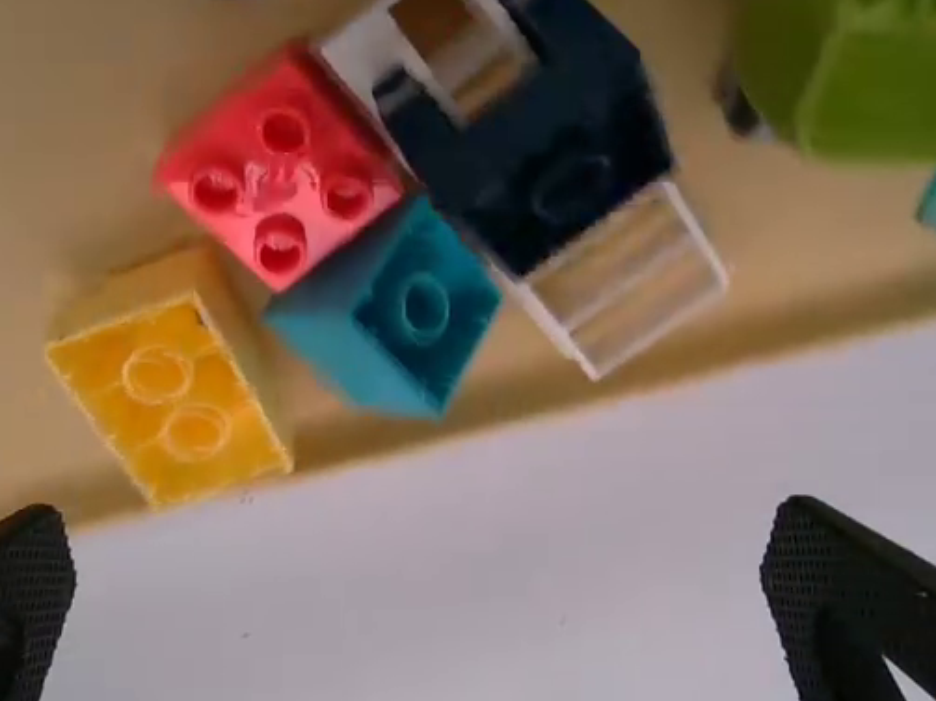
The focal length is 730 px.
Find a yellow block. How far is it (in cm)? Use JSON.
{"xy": [155, 350], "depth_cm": 14.4}
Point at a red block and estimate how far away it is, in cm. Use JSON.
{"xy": [280, 170], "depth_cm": 13.0}
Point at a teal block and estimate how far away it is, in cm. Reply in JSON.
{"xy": [391, 318], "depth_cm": 14.6}
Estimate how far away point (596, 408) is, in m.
0.18
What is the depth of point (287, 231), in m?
0.13
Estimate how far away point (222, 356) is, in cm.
14.9
